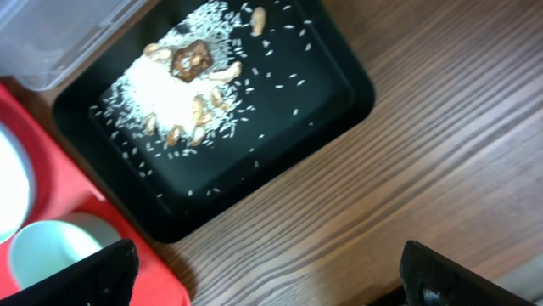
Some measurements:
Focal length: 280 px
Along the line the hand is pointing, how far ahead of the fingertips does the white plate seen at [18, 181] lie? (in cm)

~20.8 centimetres

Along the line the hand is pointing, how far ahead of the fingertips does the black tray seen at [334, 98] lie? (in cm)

~20.4 centimetres

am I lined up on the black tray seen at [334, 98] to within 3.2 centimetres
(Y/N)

N

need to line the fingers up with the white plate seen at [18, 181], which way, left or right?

Left

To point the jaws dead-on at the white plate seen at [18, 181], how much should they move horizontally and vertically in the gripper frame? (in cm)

30.1 centimetres to the left and 9.6 centimetres down

